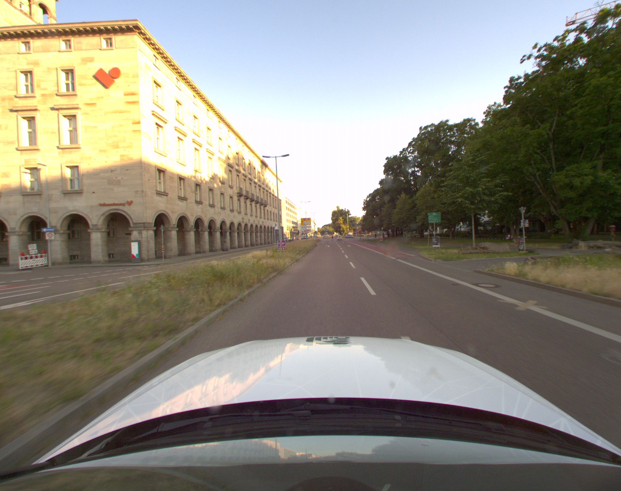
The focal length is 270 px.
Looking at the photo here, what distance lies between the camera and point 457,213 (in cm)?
3483

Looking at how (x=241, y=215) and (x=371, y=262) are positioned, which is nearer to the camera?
(x=371, y=262)

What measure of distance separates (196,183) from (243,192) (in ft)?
58.6

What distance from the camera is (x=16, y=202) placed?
80.4 ft

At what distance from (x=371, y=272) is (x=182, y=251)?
31.4 meters

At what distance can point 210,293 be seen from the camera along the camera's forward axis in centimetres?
653

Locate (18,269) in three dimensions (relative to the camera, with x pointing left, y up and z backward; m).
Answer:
(24.36, -1.92, -23.78)

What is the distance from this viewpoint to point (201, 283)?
6915 mm

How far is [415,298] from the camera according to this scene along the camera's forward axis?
642cm

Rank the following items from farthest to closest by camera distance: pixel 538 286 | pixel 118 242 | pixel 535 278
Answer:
pixel 118 242 > pixel 535 278 > pixel 538 286

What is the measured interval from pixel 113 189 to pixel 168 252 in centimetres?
730

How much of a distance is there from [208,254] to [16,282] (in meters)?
19.5

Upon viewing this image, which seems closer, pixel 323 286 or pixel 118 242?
pixel 323 286

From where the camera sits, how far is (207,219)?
3559 cm

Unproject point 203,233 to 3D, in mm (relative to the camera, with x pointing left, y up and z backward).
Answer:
(13430, 1503, -34366)

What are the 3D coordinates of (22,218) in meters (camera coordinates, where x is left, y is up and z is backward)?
(24.79, 2.37, -24.42)

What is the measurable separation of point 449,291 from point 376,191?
72.9 m

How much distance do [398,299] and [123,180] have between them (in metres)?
25.9

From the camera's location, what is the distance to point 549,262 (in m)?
9.55

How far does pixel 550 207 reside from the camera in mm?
20127

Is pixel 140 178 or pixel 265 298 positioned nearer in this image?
pixel 265 298

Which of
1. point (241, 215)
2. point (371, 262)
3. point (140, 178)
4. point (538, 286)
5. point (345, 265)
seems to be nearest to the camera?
point (538, 286)

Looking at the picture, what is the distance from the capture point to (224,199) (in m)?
41.3
